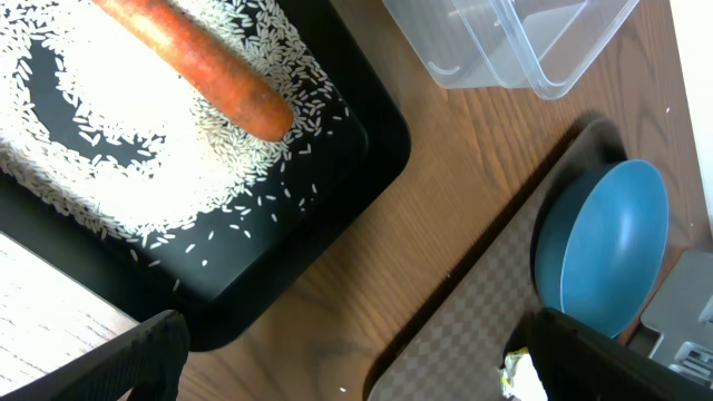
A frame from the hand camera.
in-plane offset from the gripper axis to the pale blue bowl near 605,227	right by 292 millimeters, down by 143 millimeters
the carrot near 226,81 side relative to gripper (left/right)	left
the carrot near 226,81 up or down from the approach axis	up
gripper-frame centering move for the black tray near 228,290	left by 84 millimeters, down by 82 millimeters
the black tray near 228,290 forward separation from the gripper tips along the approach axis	114 millimeters
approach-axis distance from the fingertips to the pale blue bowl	298 millimeters
